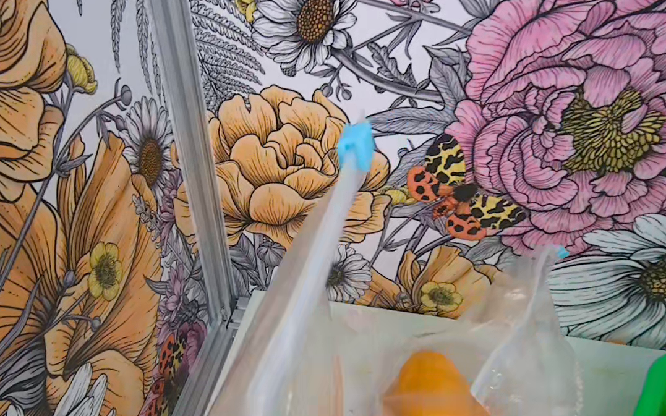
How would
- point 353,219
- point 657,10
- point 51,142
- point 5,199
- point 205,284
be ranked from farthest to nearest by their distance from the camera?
point 205,284 → point 353,219 → point 657,10 → point 51,142 → point 5,199

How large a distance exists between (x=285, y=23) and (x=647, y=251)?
52.0 cm

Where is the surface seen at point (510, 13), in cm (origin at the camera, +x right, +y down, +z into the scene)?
(17.2, -18.2, 47.6)

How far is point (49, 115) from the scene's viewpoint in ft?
1.009

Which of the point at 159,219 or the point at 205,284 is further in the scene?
the point at 205,284

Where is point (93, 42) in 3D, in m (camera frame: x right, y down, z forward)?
(-0.219, -0.142, 0.357)

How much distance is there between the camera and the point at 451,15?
18.90 inches

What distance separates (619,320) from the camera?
0.648 metres

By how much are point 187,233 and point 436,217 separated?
355 mm

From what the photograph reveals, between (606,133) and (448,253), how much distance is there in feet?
0.725

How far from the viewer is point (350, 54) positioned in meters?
0.509

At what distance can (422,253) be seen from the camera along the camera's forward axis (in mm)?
645

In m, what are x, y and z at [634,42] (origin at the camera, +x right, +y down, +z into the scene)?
(0.286, -0.148, 0.481)

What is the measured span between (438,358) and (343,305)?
0.763 ft

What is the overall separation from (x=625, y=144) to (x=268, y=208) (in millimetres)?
432

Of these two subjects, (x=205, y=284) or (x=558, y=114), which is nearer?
(x=558, y=114)

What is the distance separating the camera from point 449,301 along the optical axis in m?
0.684

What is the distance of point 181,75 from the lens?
0.508m

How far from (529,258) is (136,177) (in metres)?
0.528

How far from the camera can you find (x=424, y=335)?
0.659 meters

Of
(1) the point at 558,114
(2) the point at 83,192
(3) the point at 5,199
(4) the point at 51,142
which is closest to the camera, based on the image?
(3) the point at 5,199

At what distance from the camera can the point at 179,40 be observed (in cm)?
49.4

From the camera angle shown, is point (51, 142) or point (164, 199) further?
point (164, 199)
